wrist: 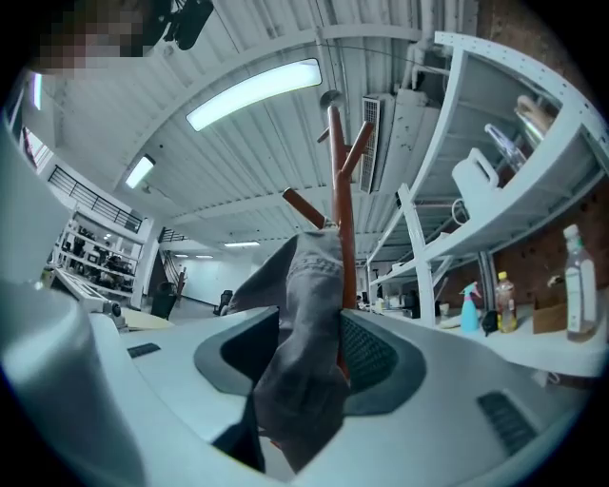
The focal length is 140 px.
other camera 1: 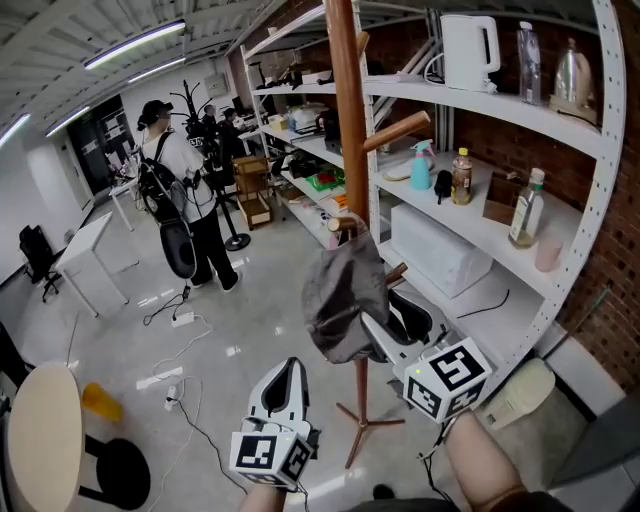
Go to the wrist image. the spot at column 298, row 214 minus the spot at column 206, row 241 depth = -1.45 metres
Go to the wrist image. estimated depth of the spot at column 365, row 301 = 4.77 metres
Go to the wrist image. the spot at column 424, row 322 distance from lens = 0.62 metres
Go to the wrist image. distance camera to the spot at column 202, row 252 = 5.33 metres
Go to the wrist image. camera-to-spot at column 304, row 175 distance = 2.07 metres
